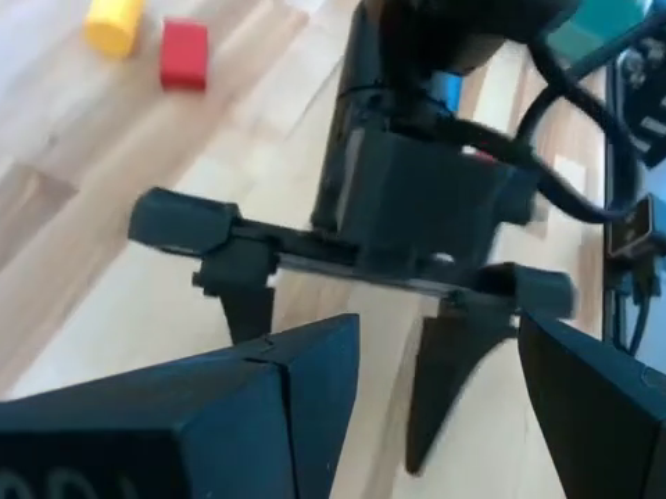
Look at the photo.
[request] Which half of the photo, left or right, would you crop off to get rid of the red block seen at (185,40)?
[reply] Left.
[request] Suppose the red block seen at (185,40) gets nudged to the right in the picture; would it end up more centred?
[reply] Yes.
